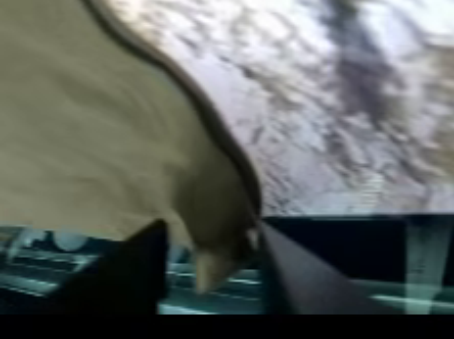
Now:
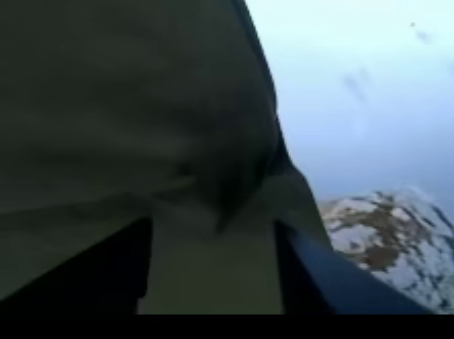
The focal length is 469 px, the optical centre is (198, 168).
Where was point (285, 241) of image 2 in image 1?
on the gripper
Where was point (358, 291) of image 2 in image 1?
on the gripper
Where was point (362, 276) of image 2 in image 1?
on the gripper
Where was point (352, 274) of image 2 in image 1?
on the gripper
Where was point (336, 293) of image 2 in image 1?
on the gripper
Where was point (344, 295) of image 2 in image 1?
on the gripper
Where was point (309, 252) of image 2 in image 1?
on the gripper
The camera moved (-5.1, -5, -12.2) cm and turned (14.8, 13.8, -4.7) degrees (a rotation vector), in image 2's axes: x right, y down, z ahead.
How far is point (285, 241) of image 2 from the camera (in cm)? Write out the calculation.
Match in image 1: it moves with the camera, so can't triangulate
Depth by eye ≈ 14.8 cm
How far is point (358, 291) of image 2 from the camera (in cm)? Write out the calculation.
Match in image 1: it moves with the camera, so can't triangulate
Depth by eye ≈ 11.0 cm
